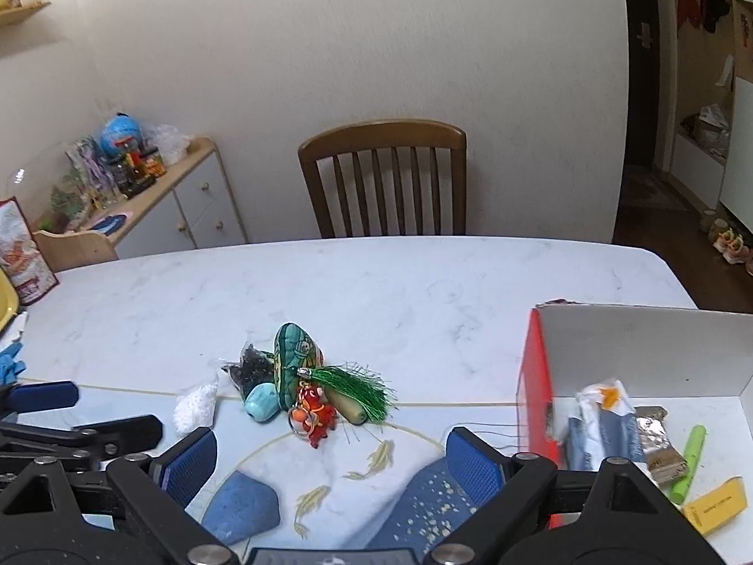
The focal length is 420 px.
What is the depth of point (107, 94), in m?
1.067
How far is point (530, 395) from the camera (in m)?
0.283
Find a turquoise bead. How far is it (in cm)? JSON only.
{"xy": [262, 401], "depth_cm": 38.9}
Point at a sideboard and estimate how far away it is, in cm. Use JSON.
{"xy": [170, 197], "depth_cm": 95.9}
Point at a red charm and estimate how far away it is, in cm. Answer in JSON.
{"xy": [315, 414], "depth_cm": 36.4}
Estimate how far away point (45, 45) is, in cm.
76.6
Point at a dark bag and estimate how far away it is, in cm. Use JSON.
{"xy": [250, 372], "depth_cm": 42.0}
